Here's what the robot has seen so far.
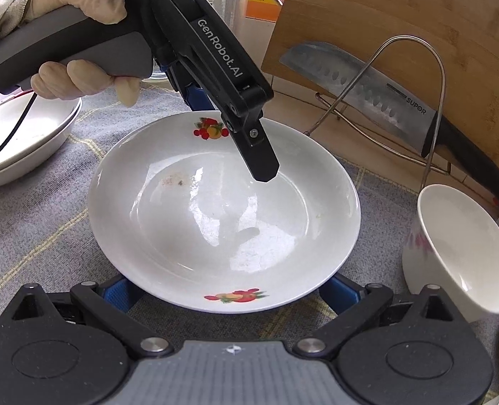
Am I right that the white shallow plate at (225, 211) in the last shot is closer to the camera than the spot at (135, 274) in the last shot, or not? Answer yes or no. No
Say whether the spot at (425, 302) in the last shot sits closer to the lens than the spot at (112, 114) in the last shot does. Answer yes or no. Yes
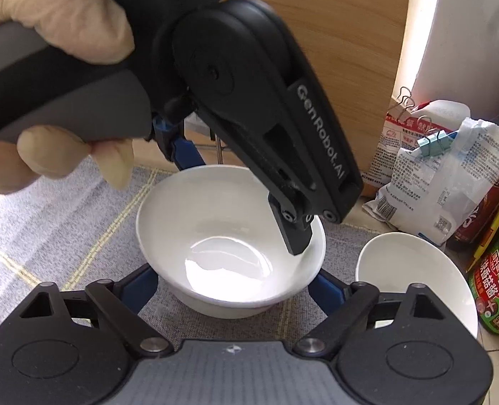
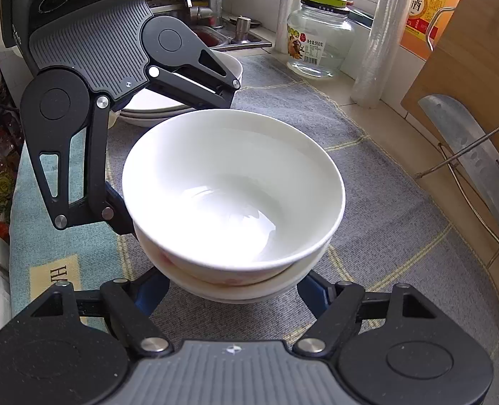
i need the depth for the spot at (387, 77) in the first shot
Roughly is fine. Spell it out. Twenty-two centimetres
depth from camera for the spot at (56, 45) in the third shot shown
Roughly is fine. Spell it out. Ten centimetres
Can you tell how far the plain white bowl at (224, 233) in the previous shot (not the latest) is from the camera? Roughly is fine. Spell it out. Eighteen centimetres
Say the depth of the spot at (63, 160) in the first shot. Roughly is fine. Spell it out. Twenty centimetres
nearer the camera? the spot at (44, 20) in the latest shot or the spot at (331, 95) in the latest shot The spot at (44, 20) in the latest shot
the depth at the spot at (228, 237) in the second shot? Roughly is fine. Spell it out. Eighteen centimetres
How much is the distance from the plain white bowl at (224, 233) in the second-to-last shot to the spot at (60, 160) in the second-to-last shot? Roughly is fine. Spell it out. Twelve centimetres
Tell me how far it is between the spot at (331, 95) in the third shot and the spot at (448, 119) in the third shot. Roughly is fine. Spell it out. Twenty centimetres
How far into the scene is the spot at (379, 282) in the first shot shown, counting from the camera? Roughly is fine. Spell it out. Seventeen centimetres
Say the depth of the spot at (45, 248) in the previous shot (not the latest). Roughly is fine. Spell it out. Seventeen centimetres
